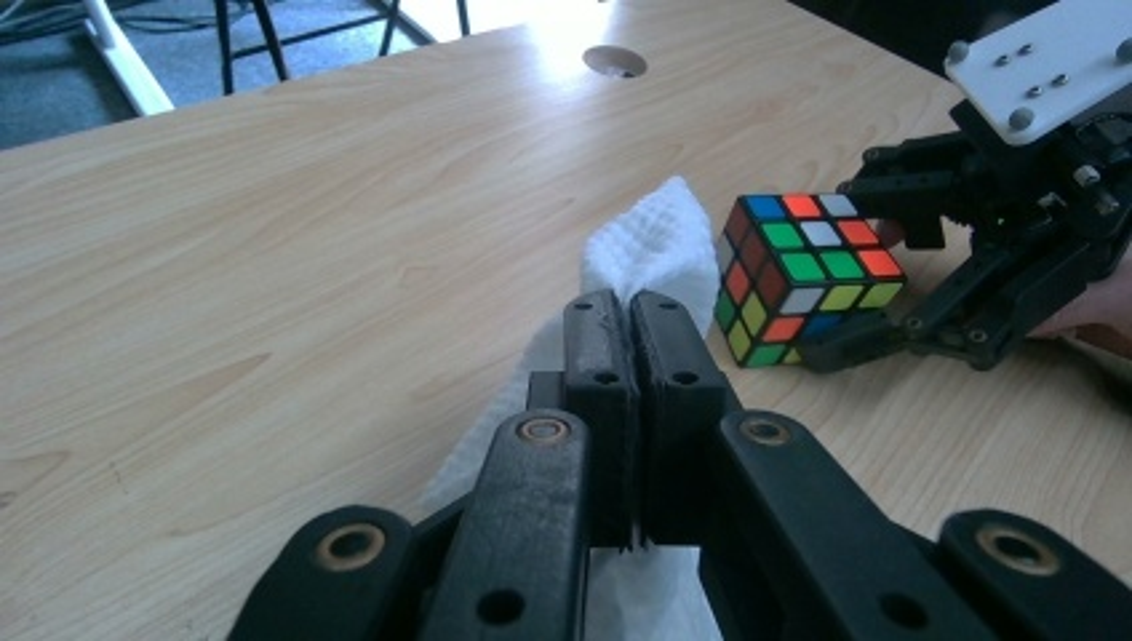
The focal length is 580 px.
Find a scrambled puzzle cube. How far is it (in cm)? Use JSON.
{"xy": [807, 268], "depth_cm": 23.0}
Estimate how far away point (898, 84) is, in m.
0.48
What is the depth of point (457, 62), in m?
0.41
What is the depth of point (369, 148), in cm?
33.5
